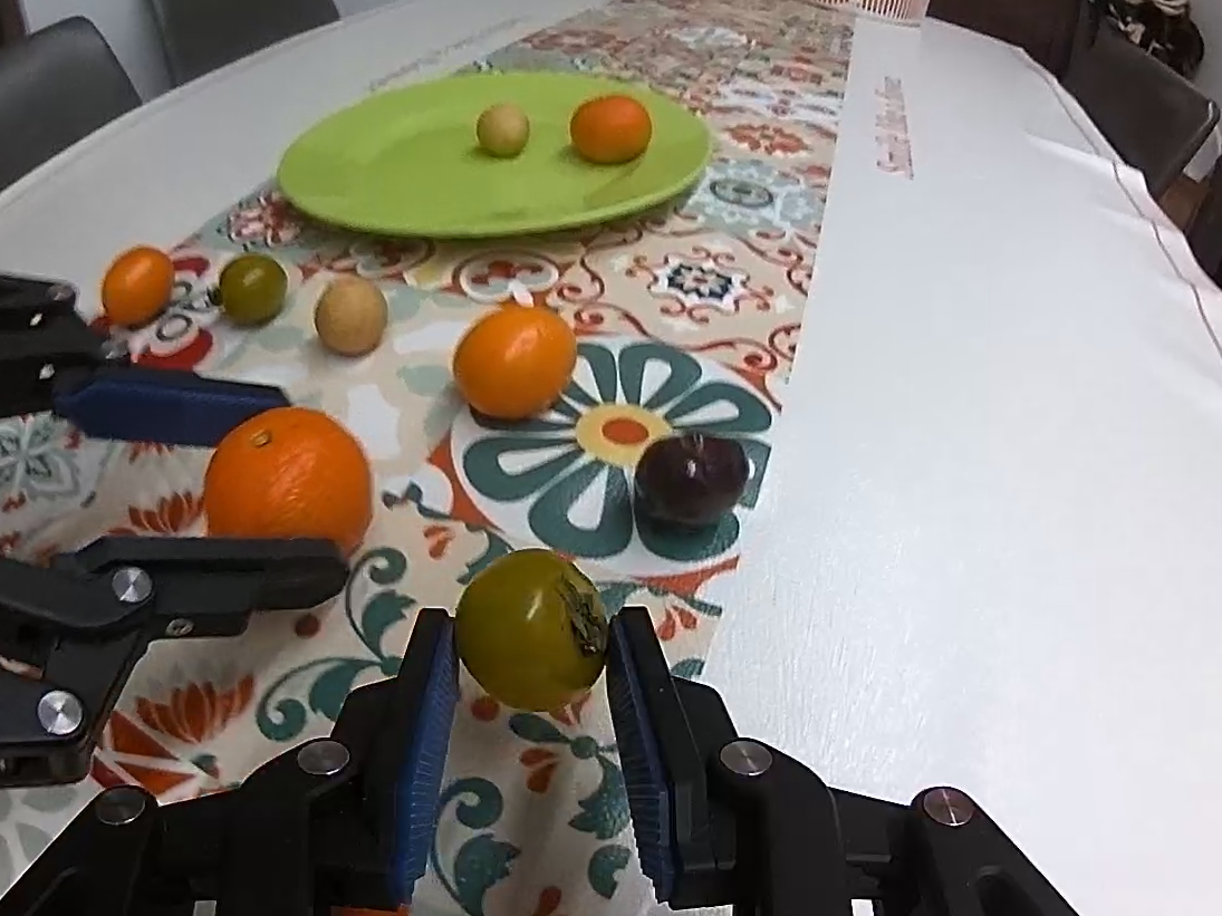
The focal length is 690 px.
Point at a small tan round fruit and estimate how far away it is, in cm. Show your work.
Pixel: (352, 307)
Endpoints: (334, 351), (368, 282)
Size in the image = sqrt((368 - 334)^2 + (351 - 282)^2) = 77 px
Actual size: about 2.6 cm
Distance = focal length * actual size / size in the image = 690 * 2.6 / 77 = 23.3 cm
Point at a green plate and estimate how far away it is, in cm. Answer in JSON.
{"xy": [401, 161], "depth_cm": 34.3}
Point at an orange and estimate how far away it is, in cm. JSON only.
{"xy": [289, 473], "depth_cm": 13.7}
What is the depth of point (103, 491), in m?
0.196
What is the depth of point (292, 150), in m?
0.333
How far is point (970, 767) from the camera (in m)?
0.127
